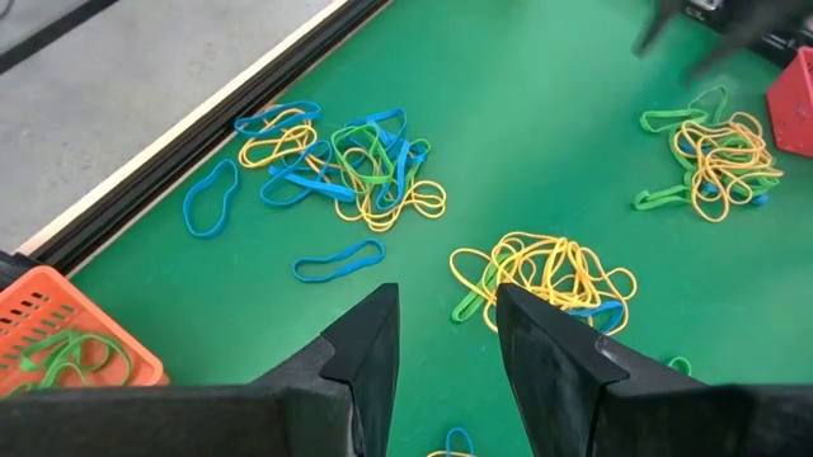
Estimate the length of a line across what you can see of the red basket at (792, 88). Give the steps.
Real size: about 10.0 cm
Edges: (790, 65), (790, 151)
Size in pixels = 151 - 65 = 86 px
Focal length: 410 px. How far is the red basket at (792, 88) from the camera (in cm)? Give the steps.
Depth = focal length * real size / size in pixels = 410 * 10.0 / 86 = 47.7 cm
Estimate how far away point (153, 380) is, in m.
0.249
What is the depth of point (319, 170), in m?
0.373
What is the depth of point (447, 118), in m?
0.426
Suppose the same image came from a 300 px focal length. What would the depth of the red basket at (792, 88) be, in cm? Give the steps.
Depth = focal length * real size / size in pixels = 300 * 10.0 / 86 = 34.9 cm
